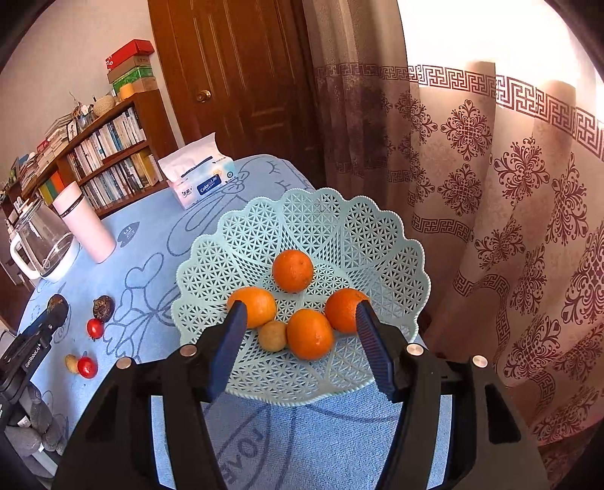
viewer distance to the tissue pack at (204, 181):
0.38 m
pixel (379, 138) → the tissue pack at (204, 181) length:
0.67 m
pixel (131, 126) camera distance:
0.85 m
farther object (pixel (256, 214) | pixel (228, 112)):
Pixel (228, 112)
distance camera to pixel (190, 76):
0.87 m
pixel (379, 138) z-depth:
0.77 m
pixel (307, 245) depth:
0.26 m
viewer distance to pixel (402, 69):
0.52 m
